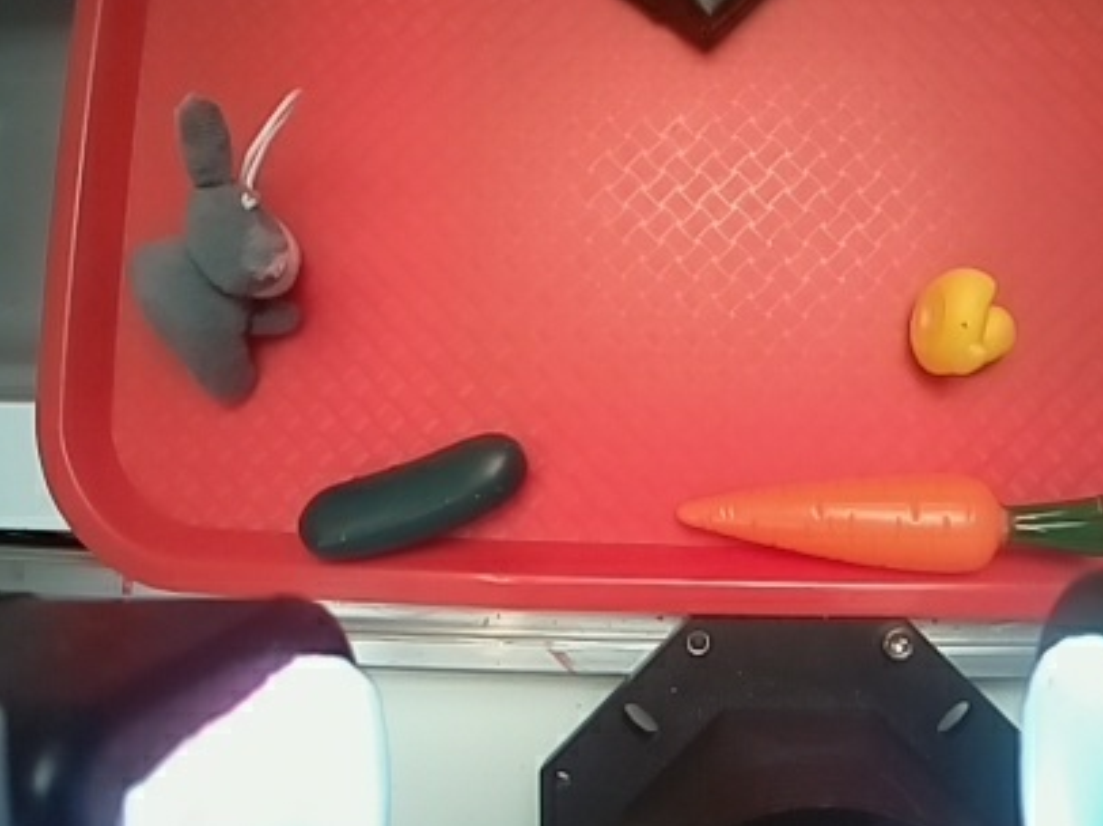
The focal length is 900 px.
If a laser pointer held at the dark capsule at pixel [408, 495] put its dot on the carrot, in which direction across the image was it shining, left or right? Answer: Right.
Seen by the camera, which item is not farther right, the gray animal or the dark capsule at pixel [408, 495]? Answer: The gray animal.
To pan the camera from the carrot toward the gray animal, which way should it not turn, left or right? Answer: Right.
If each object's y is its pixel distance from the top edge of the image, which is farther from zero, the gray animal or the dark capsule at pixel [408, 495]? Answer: The dark capsule.
